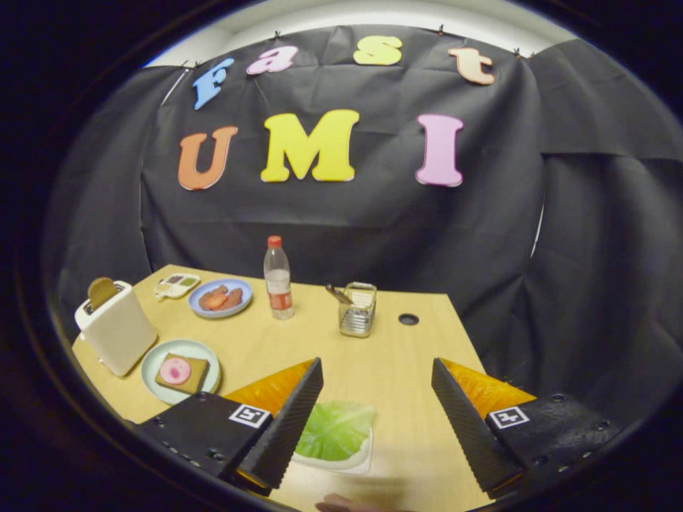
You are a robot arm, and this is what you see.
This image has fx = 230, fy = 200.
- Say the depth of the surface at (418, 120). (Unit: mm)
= 618
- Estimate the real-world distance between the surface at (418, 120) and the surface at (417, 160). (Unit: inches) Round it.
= 7
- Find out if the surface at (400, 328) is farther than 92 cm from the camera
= no
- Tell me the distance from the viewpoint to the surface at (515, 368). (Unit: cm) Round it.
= 61
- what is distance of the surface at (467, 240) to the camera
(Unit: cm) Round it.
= 73
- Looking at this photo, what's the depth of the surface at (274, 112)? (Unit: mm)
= 678
